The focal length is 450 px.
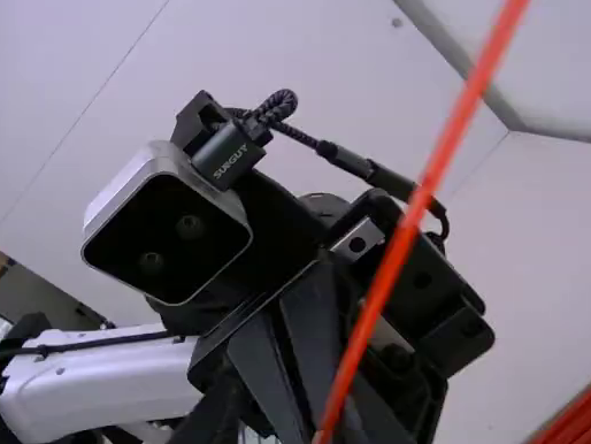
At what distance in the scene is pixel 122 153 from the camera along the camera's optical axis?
0.761 meters

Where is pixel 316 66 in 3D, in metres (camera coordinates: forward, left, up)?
(0.774, -0.036, 0.265)

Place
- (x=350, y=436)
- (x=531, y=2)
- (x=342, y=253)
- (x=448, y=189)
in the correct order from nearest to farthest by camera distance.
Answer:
(x=350, y=436)
(x=342, y=253)
(x=531, y=2)
(x=448, y=189)

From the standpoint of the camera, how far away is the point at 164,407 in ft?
0.927

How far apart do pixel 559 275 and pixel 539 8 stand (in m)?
0.331

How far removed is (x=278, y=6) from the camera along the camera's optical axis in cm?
73.7

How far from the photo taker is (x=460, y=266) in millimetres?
730

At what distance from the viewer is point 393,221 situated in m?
0.159

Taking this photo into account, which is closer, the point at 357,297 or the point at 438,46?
the point at 357,297

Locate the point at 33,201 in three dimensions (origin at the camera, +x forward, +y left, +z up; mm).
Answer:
(760, 449, 35)

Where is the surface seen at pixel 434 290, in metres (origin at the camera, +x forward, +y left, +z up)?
(0.162, -0.050, -0.025)

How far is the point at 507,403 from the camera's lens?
0.514m

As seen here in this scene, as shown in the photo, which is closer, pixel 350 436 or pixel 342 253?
pixel 350 436

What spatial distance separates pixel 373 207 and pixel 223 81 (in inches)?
25.83

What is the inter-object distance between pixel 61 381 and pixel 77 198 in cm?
56.3

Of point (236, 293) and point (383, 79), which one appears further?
point (383, 79)

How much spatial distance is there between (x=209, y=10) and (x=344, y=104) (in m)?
0.269

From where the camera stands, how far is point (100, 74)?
0.720 m

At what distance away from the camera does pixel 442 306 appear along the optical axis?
0.535 ft

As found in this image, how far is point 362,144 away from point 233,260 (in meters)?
0.692

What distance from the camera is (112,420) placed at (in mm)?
286

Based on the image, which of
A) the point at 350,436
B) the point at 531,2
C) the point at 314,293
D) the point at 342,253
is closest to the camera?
the point at 350,436

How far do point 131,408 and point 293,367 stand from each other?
198mm
